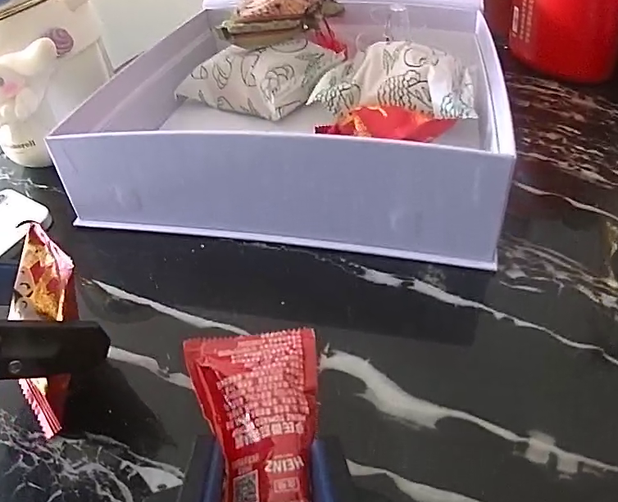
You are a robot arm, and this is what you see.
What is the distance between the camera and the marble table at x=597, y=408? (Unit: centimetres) 16.5
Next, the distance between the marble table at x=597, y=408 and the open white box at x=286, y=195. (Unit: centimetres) 15.9
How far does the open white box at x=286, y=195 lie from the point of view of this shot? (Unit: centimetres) 22.4
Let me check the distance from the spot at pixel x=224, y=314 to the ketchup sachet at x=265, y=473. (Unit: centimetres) 10.8
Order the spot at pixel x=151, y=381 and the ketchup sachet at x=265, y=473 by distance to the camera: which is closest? ketchup sachet at x=265, y=473
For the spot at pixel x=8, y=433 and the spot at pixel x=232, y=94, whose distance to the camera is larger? spot at pixel x=232, y=94
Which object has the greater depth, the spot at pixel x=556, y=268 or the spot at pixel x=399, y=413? spot at pixel x=556, y=268
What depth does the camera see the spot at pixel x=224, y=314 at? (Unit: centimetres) 21.3
